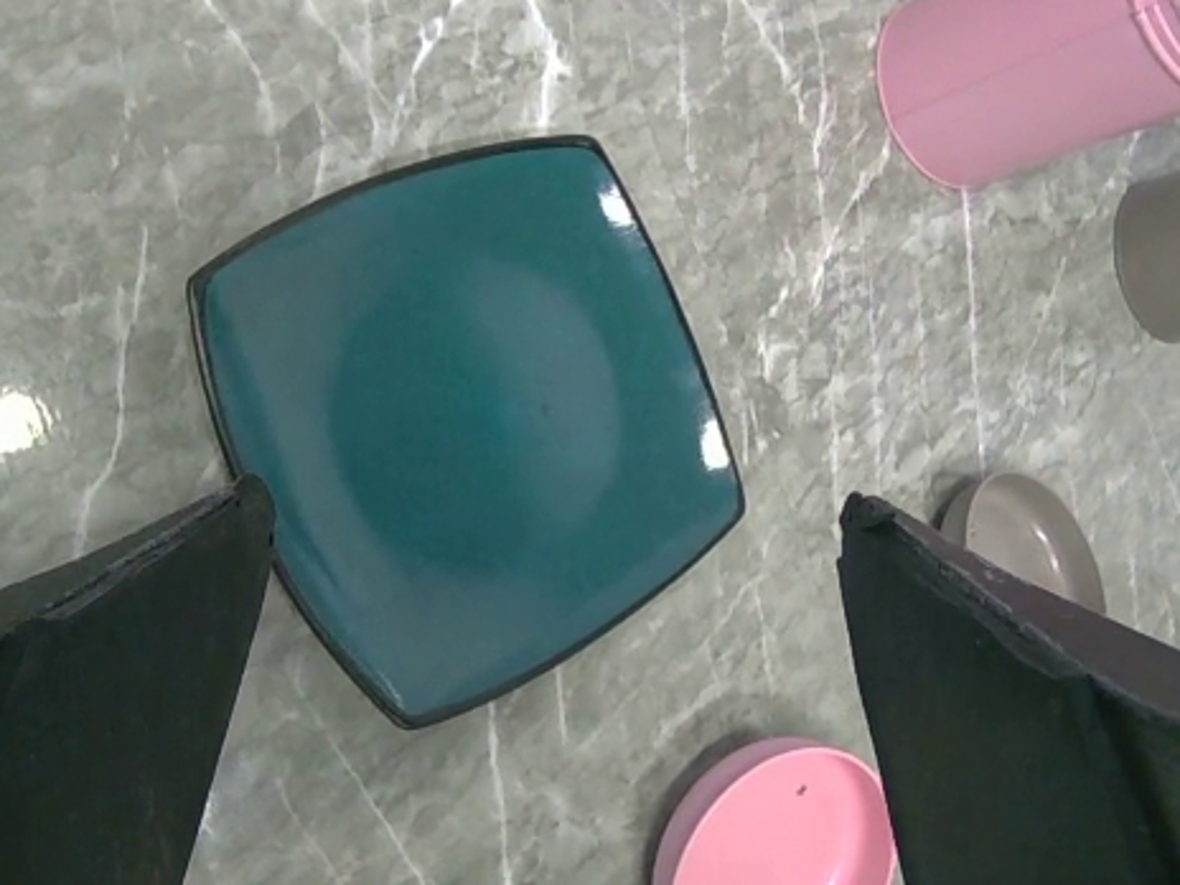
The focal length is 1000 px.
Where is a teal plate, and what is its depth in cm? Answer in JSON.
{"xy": [451, 362], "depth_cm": 36.3}
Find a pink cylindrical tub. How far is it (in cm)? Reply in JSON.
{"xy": [1158, 6], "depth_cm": 39.1}
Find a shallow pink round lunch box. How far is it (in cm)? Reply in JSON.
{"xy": [774, 873], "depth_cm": 42.5}
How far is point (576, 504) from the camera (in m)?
0.38
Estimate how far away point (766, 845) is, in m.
0.42
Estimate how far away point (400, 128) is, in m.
0.38
